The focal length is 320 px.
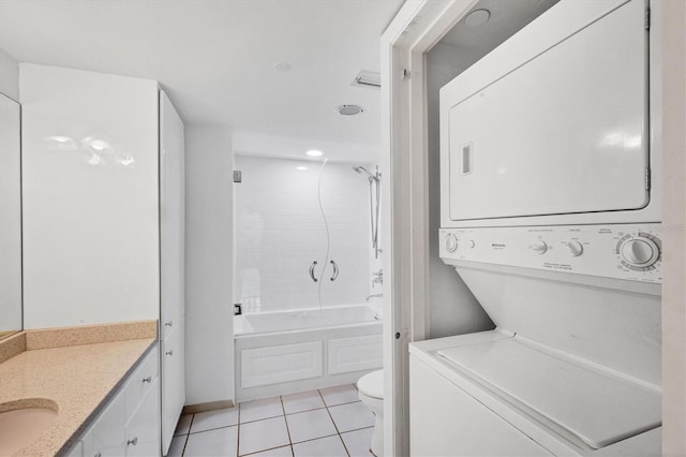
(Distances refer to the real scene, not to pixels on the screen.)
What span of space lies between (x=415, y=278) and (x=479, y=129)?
65cm

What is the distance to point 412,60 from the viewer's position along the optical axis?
140 centimetres

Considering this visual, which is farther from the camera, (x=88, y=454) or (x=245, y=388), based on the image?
(x=245, y=388)

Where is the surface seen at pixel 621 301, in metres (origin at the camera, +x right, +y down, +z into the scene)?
(0.69, 0.18, 0.79)

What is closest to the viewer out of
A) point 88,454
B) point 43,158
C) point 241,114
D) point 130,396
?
point 88,454

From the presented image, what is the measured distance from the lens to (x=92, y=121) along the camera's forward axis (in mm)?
1802

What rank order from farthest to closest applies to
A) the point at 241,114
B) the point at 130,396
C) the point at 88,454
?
the point at 241,114
the point at 130,396
the point at 88,454

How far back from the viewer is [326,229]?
4.20m

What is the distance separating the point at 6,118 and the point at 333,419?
2.78 meters

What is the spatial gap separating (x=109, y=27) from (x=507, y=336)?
86.2 inches

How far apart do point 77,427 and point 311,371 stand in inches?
85.8

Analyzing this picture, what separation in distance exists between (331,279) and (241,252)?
1.19 metres

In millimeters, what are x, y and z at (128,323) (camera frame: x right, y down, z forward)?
(-1235, 545, 1838)

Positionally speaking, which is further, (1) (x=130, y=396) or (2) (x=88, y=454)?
(1) (x=130, y=396)

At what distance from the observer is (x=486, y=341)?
1286 millimetres

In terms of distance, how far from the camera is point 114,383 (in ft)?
4.23

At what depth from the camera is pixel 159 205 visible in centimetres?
192

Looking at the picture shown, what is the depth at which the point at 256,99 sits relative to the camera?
2180mm

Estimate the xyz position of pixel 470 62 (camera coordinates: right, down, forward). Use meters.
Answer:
(0.61, -0.80, 1.55)

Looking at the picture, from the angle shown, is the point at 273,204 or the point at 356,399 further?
the point at 273,204

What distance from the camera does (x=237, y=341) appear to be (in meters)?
2.79

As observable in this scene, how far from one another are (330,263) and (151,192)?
2592 millimetres

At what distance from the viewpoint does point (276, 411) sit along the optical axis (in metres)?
2.65
